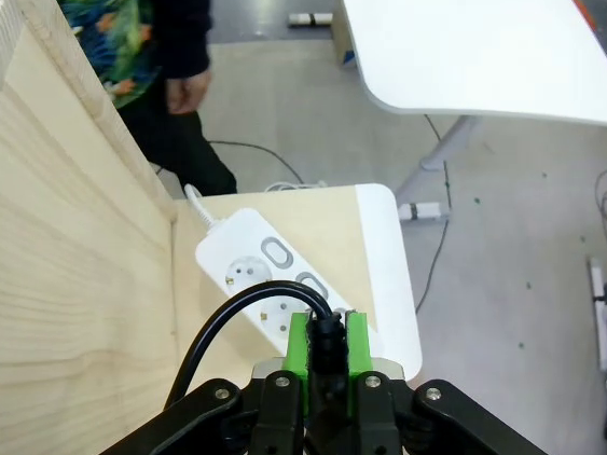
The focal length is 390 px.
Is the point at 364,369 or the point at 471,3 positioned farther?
the point at 471,3

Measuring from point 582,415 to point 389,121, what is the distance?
155.0 cm

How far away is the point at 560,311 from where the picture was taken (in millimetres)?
1382

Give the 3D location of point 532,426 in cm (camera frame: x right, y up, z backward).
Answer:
(91.0, -79.5, -123.3)

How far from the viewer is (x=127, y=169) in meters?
0.243

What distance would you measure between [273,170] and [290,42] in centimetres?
64.7

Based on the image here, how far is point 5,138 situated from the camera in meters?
0.103

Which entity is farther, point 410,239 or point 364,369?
point 410,239

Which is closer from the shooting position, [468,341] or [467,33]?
[467,33]

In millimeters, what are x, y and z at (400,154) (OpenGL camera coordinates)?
(382, 288, -1497)

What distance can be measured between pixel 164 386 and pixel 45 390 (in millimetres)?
174

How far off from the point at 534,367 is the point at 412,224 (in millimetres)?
774

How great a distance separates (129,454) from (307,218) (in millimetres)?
316

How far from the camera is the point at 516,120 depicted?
1.638 m

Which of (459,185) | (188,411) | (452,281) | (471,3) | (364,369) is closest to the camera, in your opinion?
(188,411)

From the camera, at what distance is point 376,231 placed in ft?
1.253

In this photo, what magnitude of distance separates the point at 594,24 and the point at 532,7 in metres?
2.635

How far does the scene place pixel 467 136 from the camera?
0.805 m

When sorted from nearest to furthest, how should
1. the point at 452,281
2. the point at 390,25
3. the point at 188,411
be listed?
the point at 188,411, the point at 390,25, the point at 452,281

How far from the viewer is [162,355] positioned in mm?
283

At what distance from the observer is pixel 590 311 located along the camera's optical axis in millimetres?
1397

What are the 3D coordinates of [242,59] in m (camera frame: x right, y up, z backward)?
(-0.265, 0.718, -1.564)

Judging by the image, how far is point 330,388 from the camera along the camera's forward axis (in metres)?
0.132
